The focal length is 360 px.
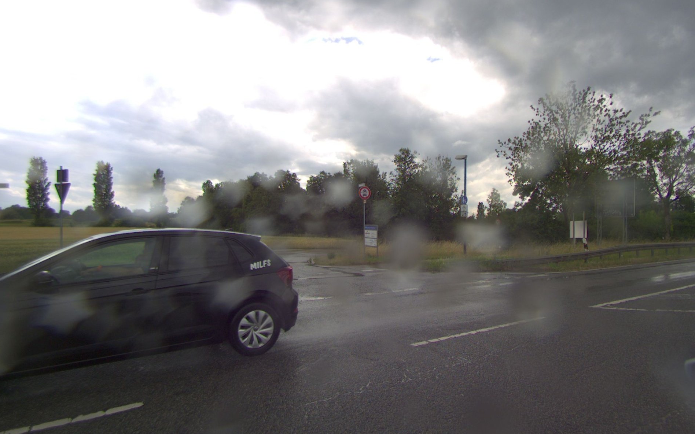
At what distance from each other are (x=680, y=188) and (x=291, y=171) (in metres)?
52.3

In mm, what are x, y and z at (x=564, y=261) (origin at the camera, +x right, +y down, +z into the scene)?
(8760, 1718, 14470)

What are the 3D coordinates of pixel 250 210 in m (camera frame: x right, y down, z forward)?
(-19.93, -1.25, 74.16)

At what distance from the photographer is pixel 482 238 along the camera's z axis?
140 feet

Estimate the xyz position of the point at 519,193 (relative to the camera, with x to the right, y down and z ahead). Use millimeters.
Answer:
(23128, -2987, 48271)

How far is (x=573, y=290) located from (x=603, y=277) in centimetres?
312

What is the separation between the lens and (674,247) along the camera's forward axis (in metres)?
22.4

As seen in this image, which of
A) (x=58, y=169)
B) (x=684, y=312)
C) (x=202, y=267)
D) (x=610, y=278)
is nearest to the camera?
(x=202, y=267)

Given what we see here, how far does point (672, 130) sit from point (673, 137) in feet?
12.9

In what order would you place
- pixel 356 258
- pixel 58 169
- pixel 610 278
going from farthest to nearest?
1. pixel 356 258
2. pixel 58 169
3. pixel 610 278

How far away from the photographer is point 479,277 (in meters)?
10.8

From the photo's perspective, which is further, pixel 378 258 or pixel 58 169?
pixel 378 258

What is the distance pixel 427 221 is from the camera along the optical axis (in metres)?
40.8

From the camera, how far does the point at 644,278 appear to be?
10.1 meters

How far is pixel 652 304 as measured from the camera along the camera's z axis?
6701mm

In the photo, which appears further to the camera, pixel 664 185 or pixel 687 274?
pixel 664 185

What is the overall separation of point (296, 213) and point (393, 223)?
109 feet

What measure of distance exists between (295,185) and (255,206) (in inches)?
453

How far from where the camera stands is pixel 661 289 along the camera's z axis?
27.2 feet

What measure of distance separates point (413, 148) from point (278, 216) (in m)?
31.6

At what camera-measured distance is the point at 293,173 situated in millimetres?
64810

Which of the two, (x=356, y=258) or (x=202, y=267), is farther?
(x=356, y=258)

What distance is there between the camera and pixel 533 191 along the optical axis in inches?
1839
